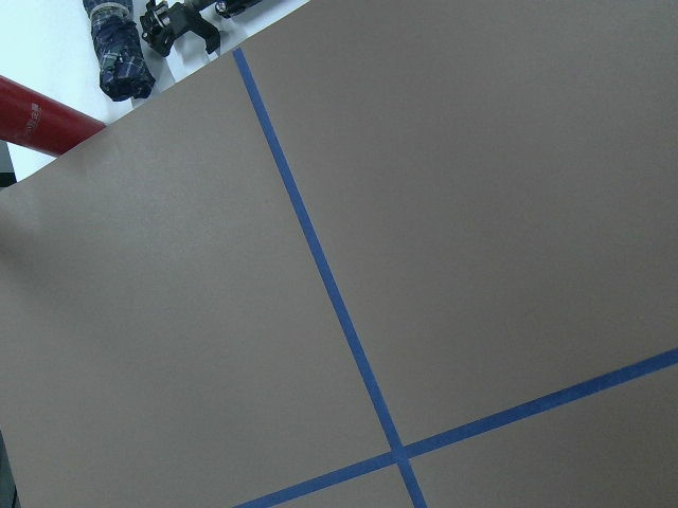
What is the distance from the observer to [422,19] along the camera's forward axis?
0.427m

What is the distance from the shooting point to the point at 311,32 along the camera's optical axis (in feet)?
1.500

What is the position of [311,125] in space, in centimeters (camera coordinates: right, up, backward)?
(-2.5, 12.0, -45.0)

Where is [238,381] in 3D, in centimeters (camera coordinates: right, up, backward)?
(-9.2, -11.4, -44.9)

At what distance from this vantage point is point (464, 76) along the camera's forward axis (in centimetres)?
41.2

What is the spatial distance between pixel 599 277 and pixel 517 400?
0.365 ft

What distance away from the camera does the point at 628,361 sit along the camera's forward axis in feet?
1.174

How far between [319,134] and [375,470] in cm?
29.4

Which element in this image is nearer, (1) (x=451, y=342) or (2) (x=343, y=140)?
(1) (x=451, y=342)

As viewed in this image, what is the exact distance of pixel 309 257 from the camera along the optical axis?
0.439 meters

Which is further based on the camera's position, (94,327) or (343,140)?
(94,327)

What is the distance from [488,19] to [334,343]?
0.302 metres

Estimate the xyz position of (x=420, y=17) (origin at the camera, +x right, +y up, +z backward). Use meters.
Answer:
(0.070, 0.208, -0.428)

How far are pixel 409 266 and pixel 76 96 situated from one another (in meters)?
0.530

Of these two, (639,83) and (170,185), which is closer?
(639,83)

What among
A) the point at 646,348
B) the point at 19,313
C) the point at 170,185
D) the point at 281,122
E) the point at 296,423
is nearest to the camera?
the point at 646,348

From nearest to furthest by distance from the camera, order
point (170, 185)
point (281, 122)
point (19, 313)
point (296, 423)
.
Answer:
1. point (296, 423)
2. point (281, 122)
3. point (170, 185)
4. point (19, 313)

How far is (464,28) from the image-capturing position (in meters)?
0.415

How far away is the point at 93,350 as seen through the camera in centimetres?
50.0

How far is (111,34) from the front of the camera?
0.594 m

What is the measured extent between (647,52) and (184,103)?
0.407 meters

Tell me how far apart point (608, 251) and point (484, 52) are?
0.189m

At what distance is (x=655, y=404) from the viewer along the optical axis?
1.151 feet
